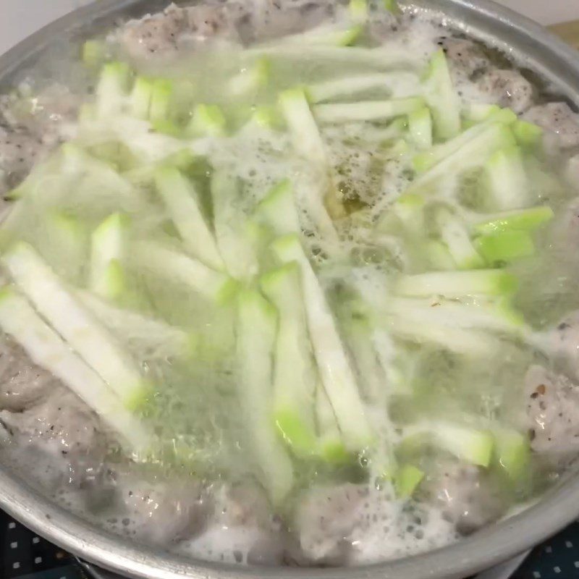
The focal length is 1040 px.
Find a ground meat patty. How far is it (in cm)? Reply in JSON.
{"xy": [163, 506], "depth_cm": 40.7}
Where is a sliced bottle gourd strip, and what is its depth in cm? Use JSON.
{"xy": [260, 391], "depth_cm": 43.4}
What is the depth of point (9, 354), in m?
0.441
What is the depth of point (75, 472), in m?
0.419
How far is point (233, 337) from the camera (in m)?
0.451
